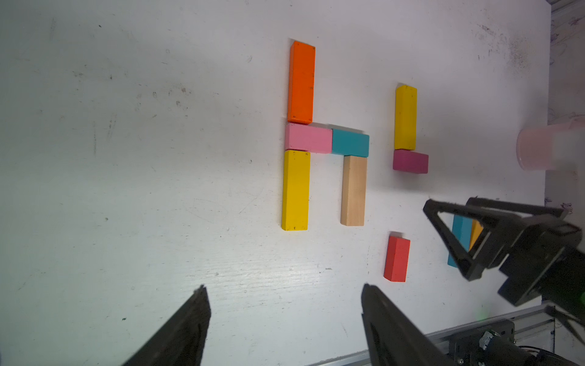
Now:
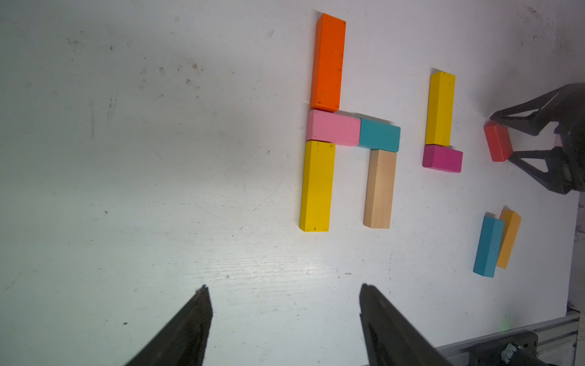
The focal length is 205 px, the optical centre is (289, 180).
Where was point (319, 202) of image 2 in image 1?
[297, 203]
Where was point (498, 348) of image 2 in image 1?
[476, 336]
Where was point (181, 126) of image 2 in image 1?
[172, 141]
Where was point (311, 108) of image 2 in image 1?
[287, 121]
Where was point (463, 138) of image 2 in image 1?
[429, 143]
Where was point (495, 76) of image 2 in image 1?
[455, 87]
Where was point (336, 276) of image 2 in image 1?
[317, 271]
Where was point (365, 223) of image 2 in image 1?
[341, 222]
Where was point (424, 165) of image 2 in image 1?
[394, 168]
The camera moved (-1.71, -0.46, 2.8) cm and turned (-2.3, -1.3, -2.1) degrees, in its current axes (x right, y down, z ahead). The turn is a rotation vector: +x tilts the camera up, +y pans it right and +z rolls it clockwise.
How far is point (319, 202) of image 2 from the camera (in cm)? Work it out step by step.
In image 1: (297, 203)
Lens distortion: small
Without the rotation = (297, 203) rotated by (2.3, 1.3, 2.1) degrees = (301, 195)
Disparity in x = 301 - 319 = -18 px
Pixels from centre = 301 - 289 = 12 px
Depth = (focal length * move right - pixels from centre * move ahead) / disparity = (205 * (-1.71) - 12 * 2.8) / (-18) = (-350.55 - 33.6) / (-18) = -384.15 / (-18) = 21.3 cm
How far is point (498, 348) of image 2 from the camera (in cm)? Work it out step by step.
In image 1: (476, 336)
Lens distortion: small, but non-square pixels can throw off triangulation
Estimated depth ≈ 34.9 cm
